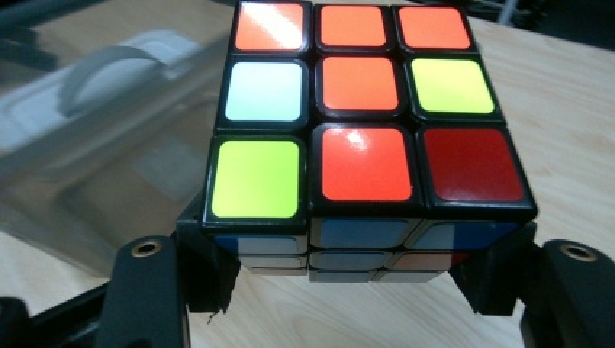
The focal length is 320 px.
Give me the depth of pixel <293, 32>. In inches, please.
around 3.1 inches

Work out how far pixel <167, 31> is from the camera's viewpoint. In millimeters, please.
around 468 millimeters

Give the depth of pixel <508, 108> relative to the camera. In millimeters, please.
around 326 millimeters

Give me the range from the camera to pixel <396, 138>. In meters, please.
around 0.065 meters

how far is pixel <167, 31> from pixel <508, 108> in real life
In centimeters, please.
around 46.4 centimeters

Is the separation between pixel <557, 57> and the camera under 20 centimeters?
nope

